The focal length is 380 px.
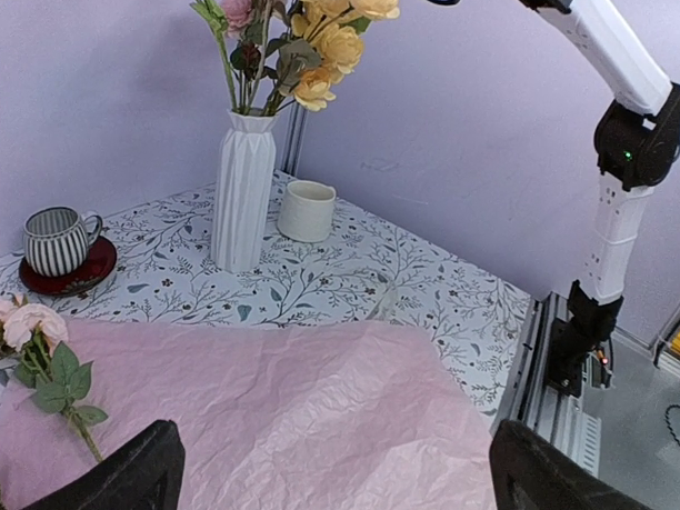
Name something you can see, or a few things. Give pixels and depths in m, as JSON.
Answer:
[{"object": "cream mug", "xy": [308, 209], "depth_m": 0.651}, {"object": "pink rose stem", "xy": [28, 326], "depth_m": 0.310}, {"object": "white ribbed vase", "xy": [241, 192], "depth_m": 0.497}, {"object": "red saucer", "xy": [101, 262], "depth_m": 0.486}]

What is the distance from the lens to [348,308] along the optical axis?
0.557m

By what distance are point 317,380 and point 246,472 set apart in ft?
0.461

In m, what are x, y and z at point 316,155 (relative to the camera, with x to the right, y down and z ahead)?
(-0.062, -0.261, 0.965)

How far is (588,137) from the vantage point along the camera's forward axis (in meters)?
0.604

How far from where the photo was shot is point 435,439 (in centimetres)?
37.2

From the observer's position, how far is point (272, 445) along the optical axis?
0.339 metres

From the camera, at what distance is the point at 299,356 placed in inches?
17.60

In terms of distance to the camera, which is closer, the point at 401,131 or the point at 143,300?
the point at 143,300

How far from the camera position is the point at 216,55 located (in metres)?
0.636

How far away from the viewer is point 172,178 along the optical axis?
70.7 centimetres

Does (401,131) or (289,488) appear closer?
(289,488)

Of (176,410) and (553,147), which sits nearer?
(176,410)

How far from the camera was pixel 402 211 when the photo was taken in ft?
2.914

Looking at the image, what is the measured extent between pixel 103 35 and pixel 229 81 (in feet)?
0.805

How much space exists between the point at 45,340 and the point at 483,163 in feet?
2.659

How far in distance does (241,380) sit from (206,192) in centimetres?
48.9

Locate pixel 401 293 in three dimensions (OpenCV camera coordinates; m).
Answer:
(0.102, 0.064, 0.619)
